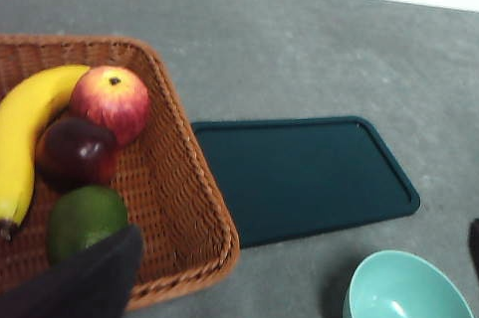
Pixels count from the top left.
How far forward is the yellow fruit at (24,112), measured from the fingertips along where the gripper points (cm)?
26.1

how far is the basket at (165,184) in front of gripper along the direction its pointing
(Unit: cm)
26.9

fingers to the red-orange apple at (111,95) how far
(Unit: cm)
33.7

How far across, left or right, is the yellow fruit at (24,112) from the jaws (cm)? Count right as positive.
-24.1

What is the lateral distance, with direction, from the gripper tips to the basket (cm)? Use signs: + is right.
-13.2

